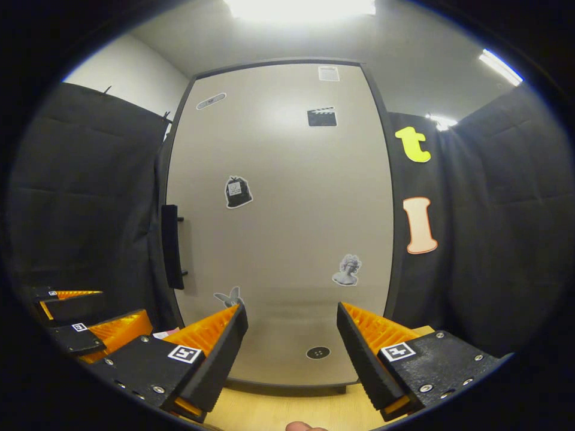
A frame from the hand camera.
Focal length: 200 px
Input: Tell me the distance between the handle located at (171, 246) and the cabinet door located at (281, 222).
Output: Roughly 176 mm.
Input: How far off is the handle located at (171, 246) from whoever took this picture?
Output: Roughly 253 mm.
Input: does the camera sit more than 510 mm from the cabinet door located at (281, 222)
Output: Nope.
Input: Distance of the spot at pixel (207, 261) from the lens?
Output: Roughly 276 mm.
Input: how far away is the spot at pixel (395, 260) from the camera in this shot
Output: Roughly 245 mm.
